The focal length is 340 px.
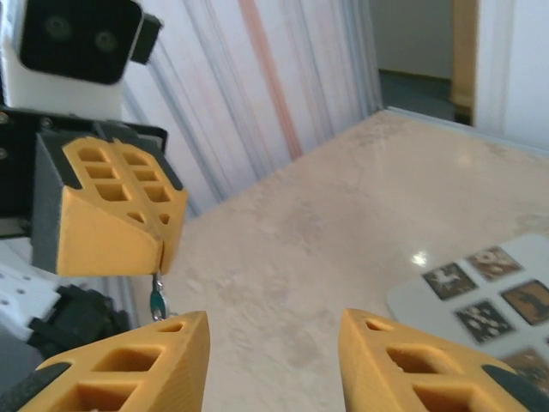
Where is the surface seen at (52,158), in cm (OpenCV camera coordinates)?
(-8.3, -1.7, 12.7)

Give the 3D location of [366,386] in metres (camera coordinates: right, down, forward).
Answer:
(0.020, 0.038, 0.070)

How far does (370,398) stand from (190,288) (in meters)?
0.552

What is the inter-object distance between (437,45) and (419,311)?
2776 mm

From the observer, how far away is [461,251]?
46.7 cm

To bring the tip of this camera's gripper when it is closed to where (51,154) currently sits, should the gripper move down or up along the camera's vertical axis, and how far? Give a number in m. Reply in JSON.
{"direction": "up", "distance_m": 0.053}

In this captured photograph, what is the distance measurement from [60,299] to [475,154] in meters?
0.701

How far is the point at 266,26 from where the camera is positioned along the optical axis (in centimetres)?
71.4

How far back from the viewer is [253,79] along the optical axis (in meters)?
0.751

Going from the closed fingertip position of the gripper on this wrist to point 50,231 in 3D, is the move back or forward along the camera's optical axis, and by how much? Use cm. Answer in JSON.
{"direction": "forward", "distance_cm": 3.5}

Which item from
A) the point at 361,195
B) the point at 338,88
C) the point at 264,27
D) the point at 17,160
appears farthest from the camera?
the point at 338,88

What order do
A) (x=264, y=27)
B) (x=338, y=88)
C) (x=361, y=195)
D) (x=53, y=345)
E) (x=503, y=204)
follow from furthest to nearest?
1. (x=338, y=88)
2. (x=264, y=27)
3. (x=361, y=195)
4. (x=503, y=204)
5. (x=53, y=345)

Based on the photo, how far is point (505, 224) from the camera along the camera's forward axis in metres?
0.477

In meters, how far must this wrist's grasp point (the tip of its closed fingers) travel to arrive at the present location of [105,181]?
0.087

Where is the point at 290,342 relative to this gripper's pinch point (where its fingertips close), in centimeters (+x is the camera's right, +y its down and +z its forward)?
(2.3, 14.9, 35.1)

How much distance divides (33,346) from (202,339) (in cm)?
43.2

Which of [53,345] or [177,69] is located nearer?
[53,345]

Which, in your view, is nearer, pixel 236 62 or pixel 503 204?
pixel 503 204

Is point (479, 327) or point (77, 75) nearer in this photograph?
point (77, 75)

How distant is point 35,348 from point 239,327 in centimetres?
25.2

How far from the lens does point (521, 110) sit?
0.650m

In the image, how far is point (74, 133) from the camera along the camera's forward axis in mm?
153

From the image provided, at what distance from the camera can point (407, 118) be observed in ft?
2.601

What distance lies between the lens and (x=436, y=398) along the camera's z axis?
61mm

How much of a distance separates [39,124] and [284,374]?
1.247 ft

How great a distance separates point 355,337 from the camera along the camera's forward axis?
79 millimetres

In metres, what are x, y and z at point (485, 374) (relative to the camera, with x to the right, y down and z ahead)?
(0.038, 0.031, 0.061)
